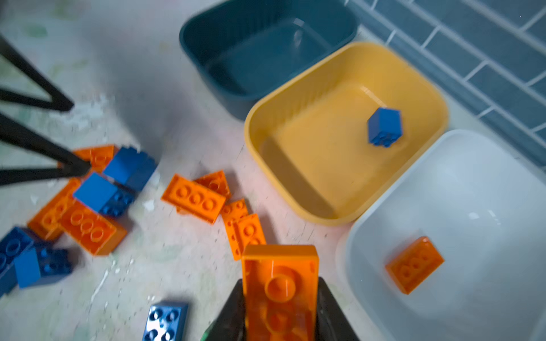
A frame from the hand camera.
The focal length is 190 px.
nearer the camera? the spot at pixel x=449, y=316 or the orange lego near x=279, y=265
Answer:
the orange lego near x=279, y=265
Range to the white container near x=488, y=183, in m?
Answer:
approximately 0.251 m
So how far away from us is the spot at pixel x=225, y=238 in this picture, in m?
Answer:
approximately 0.241 m
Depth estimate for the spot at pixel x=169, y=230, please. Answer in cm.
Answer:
approximately 24.0 cm
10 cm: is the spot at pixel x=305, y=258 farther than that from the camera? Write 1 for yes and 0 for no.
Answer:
0
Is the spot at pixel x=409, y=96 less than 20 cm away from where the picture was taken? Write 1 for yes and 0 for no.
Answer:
0
